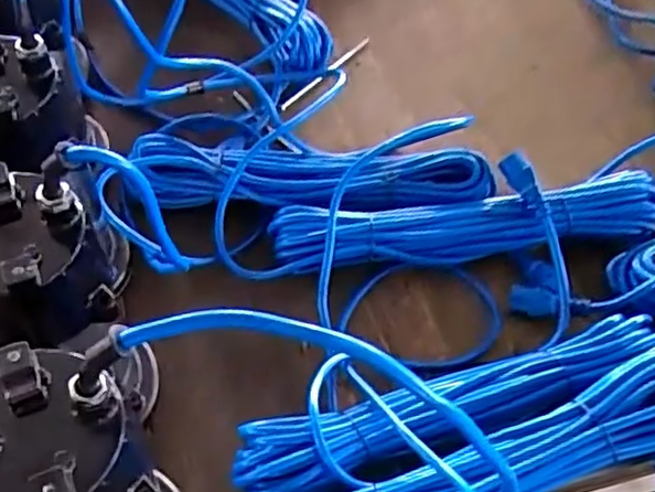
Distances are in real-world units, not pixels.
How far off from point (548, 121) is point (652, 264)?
0.956ft

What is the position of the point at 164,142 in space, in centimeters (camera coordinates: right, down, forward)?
(-16.1, -10.2, 70.0)

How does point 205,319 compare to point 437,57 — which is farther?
point 437,57

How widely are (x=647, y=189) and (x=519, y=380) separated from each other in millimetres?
244

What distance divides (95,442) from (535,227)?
464mm

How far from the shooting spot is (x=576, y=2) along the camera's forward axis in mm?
1114

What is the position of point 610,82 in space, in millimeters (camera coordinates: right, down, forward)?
(332, -193, 920)

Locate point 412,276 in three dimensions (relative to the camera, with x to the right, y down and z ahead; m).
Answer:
(0.075, 0.028, 0.659)

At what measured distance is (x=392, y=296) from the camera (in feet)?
2.117

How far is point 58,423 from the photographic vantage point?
33.4 cm

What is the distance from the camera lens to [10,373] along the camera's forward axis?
0.330m

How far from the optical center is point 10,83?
45.1cm

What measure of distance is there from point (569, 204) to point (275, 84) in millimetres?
318

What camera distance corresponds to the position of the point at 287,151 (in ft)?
2.327

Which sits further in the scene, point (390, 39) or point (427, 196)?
point (390, 39)

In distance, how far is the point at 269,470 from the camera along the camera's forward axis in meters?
0.505

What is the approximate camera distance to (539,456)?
0.521 m

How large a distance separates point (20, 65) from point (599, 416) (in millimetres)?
466

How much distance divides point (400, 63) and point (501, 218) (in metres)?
0.319

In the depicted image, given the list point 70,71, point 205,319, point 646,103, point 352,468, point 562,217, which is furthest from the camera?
point 646,103

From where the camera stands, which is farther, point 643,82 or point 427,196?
point 643,82

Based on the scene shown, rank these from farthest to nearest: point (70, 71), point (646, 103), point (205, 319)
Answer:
point (646, 103), point (70, 71), point (205, 319)

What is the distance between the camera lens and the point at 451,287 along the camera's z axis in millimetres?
659
